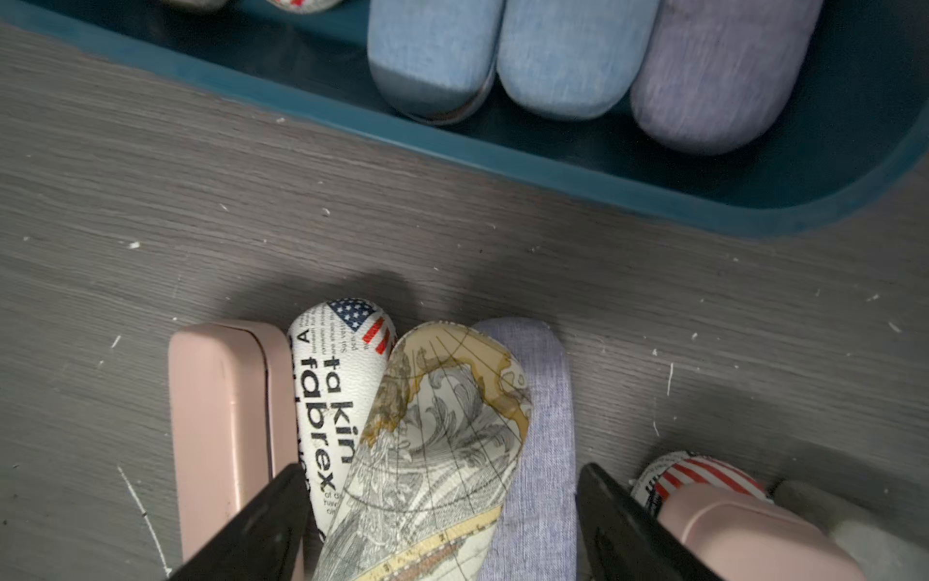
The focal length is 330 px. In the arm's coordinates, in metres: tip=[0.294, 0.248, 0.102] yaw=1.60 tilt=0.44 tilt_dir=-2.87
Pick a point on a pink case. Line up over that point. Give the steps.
Pink case: pixel (230, 374)
Going straight down, the gripper lands at: (455, 447)
Offset right in the image ≈ -0.100 m
Offset up in the image ≈ 0.016 m
Image right, in the arm's axes = (cos(yaw), sin(yaw)) = (cos(1.60), sin(1.60)) = (-0.029, 1.000)
Image up, in the arm's axes = (-sin(yaw), cos(yaw)) = (-1.000, -0.029)
Move = offset right · image right + offset up · image up = -0.100 · (-0.029, 1.000) + 0.016 · (-1.000, -0.029) = (-0.013, -0.100) m
New position = tip + move = (0.294, 0.248) + (-0.013, -0.100) = (0.281, 0.148) m
Distance to move = √((-0.013)² + (-0.100)²) = 0.101 m
Lined up to begin with (within 0.02 m)? 0.101 ≥ 0.02, so no
